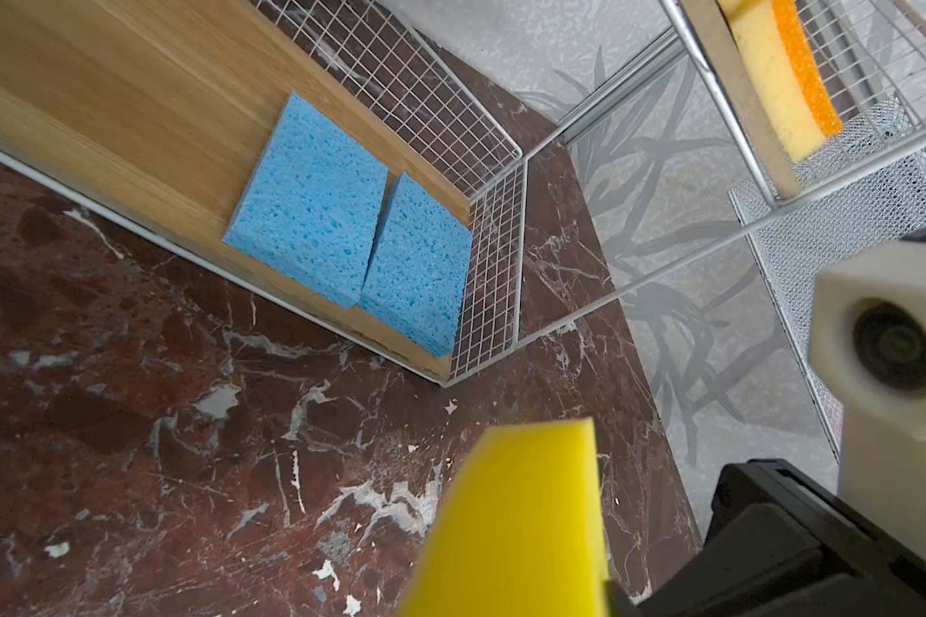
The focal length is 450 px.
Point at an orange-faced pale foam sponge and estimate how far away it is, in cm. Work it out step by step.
Position in the image: (806, 114)
Edges: (744, 62), (805, 34)
Span in the image = √((805 − 744)² + (62 − 34)²) = 67 px
Actual span ≈ 2.6 cm
Depth = focal length × actual span ÷ span in the image = 450 × 2.6 ÷ 67 = 17.5 cm
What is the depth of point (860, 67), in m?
0.54
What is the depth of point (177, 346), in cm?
22.2
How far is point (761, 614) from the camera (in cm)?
10.2
